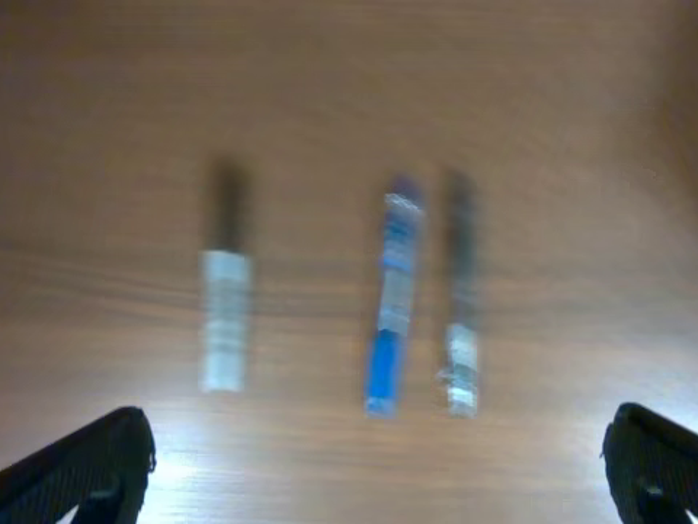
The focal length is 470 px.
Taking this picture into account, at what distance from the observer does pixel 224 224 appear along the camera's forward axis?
0.981 feet

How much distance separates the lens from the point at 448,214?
27.8 centimetres

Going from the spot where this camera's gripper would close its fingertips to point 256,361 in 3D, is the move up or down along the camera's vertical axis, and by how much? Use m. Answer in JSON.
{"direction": "down", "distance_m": 0.030}

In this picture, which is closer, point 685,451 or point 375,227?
point 685,451

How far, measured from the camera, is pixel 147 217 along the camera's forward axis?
306 millimetres

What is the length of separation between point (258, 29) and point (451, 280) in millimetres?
187

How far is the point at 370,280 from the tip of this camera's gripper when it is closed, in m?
0.196

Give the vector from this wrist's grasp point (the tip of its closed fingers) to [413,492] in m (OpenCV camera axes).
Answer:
(0.036, 0.117, 0.210)

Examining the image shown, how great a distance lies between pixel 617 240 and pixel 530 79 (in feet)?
0.350

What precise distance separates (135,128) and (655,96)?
0.307m

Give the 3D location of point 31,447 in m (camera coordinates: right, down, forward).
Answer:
(-0.220, 0.129, 0.342)

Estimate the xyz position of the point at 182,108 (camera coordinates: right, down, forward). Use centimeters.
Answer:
(-10.1, -9.3, 29.4)

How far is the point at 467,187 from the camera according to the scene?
0.899 feet

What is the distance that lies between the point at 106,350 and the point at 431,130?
252mm

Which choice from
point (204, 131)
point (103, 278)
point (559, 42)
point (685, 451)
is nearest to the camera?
point (685, 451)

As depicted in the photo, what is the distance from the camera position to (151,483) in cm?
33.2

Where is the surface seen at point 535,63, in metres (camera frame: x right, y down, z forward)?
(0.106, -0.113, 0.260)

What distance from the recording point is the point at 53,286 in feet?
1.058

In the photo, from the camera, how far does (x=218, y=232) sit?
300 mm

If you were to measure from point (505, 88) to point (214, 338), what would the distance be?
9.23 inches

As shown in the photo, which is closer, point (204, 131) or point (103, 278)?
point (204, 131)

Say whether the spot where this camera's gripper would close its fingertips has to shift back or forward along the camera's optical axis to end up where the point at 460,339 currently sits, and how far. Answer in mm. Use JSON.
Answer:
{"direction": "forward", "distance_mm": 192}

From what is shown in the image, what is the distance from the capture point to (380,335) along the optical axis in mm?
294

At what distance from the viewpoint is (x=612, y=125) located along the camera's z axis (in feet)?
0.845

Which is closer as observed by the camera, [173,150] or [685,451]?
[685,451]

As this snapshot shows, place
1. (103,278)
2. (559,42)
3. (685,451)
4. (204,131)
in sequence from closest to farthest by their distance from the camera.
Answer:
(685,451), (559,42), (204,131), (103,278)

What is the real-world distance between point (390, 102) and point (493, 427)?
20.9 centimetres
